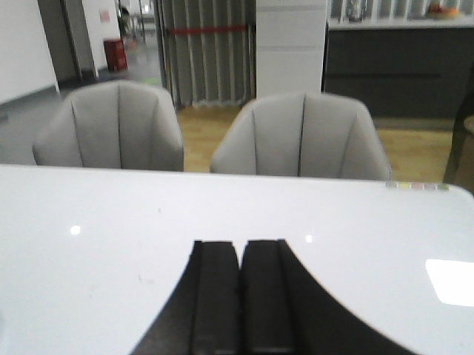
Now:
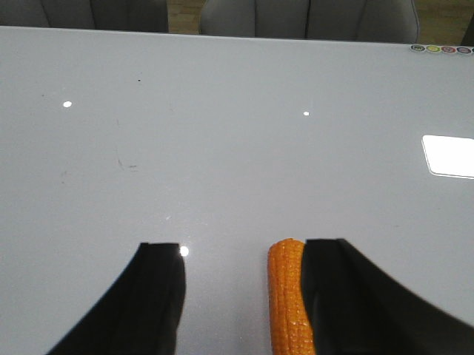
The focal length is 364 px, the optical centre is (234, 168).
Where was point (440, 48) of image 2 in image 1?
[410, 185]
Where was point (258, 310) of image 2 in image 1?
out of view
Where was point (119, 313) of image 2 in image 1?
on the gripper
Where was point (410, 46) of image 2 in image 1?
[385, 184]
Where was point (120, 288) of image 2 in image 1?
on the gripper
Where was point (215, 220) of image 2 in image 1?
hidden
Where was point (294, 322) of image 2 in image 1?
out of view
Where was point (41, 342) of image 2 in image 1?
out of view
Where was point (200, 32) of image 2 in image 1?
[210, 171]
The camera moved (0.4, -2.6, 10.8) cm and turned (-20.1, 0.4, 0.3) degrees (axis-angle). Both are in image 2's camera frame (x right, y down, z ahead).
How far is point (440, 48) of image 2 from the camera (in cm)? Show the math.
In image 1: (410, 185)
Lens distortion: small
With the camera's turn undone = (410, 185) rotated by (20.1, -0.4, -0.3) degrees = (415, 53)
Shift in x = 415 - 440 = -25 px
Pixels from centre = 415 - 234 = 181 px
Depth = (focal length × move right - pixels from centre × move ahead) / shift = (364 × 0.4 - 181 × 10.8) / (-25) = (145.6 - 1954.8) / (-25) = -1809.2 / (-25) = 72.4 cm
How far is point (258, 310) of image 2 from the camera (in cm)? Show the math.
In image 1: out of view, so can't triangulate
Estimated depth ≈ 36.6 cm
